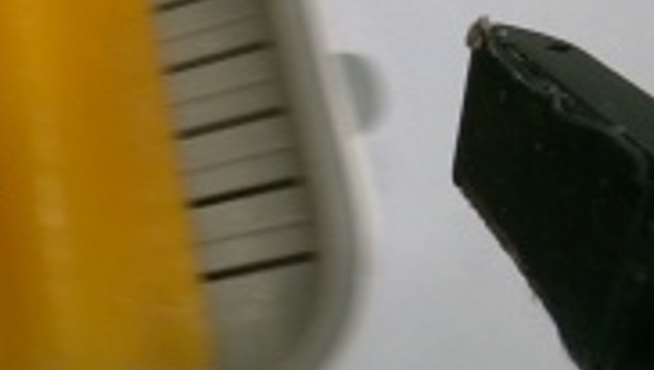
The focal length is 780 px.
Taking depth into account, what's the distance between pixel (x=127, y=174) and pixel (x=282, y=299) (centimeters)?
I'd say 4.5 cm.

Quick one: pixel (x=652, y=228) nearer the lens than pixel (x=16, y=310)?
yes

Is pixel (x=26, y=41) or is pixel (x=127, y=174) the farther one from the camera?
Pixel (x=127, y=174) sits farther back.

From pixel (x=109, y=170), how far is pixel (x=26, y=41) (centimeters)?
Close to 3.1 cm.

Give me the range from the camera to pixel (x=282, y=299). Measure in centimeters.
About 17.5 cm.

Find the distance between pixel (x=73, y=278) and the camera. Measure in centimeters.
It's 12.8 cm away.

